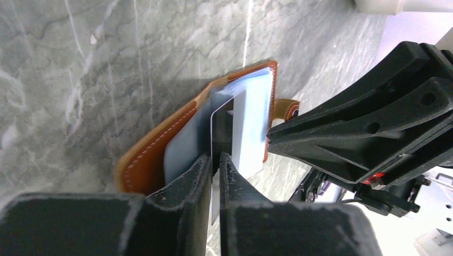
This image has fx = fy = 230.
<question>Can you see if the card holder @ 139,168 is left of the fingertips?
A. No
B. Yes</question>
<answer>B</answer>
